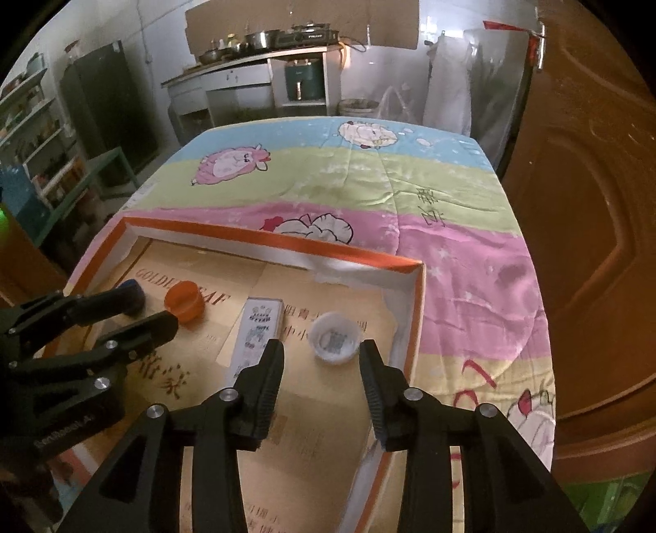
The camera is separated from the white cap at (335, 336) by 15.0 centimetres.
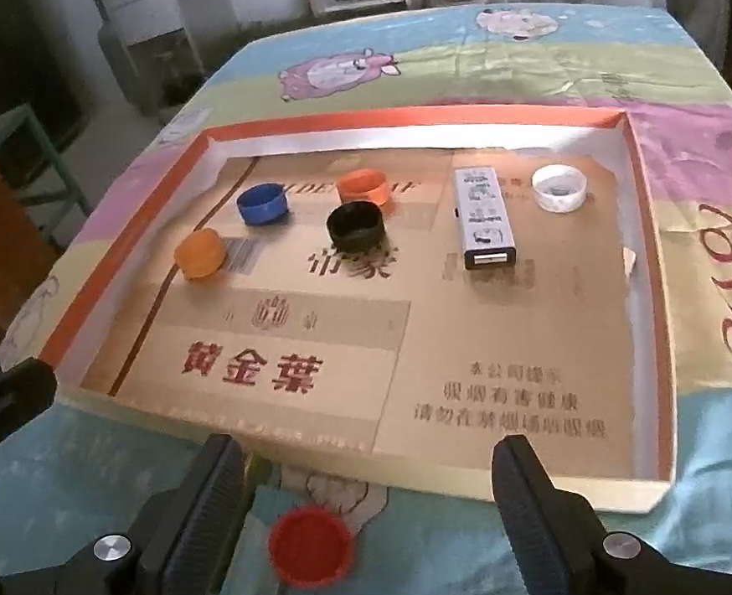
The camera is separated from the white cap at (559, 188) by 26.8 centimetres.
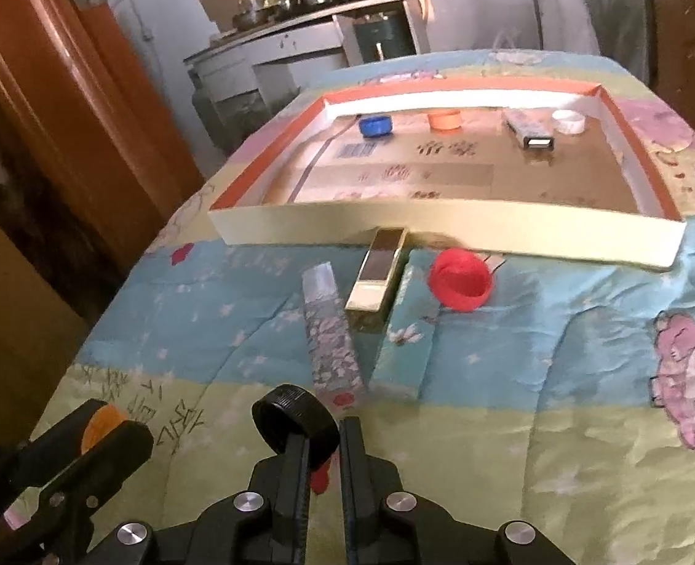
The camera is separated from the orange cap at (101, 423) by 13.0 centimetres.
